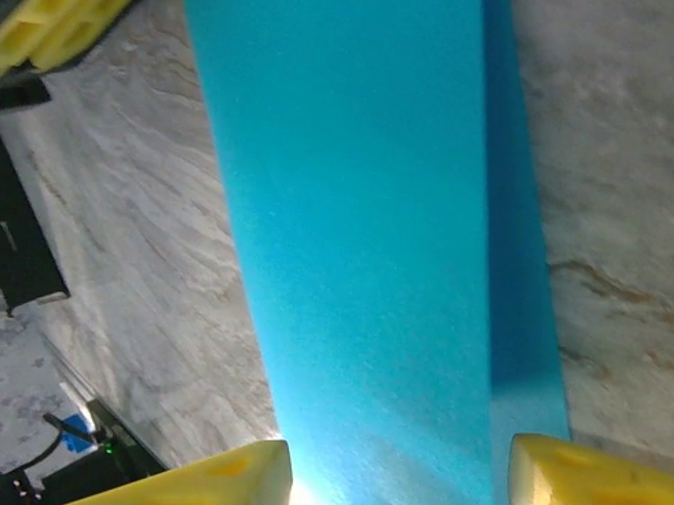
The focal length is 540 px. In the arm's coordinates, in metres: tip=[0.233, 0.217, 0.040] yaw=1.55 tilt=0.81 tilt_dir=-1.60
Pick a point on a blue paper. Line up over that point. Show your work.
Blue paper: pixel (367, 204)
Going straight down, the gripper lands at: (488, 397)
Gap right in the image ~ -0.034 m
Gap up in the image ~ 0.033 m
Image right, in the arm's axes = (cos(yaw), sin(yaw)) = (cos(1.55), sin(1.55)) = (0.021, 1.000)
Image up, in the arm's axes = (-sin(yaw), cos(yaw)) = (-1.000, 0.021)
Move = gap right * image right + gap up * image up = -0.034 * (0.021, 1.000) + 0.033 * (-1.000, 0.021) = (-0.034, -0.033) m
New position = tip + move = (0.233, 0.217) + (-0.034, -0.033) = (0.199, 0.184) m
Distance to move = sqrt((-0.034)**2 + (-0.033)**2) = 0.047 m
Already lined up (within 0.02 m)? 0.047 >= 0.02, so no
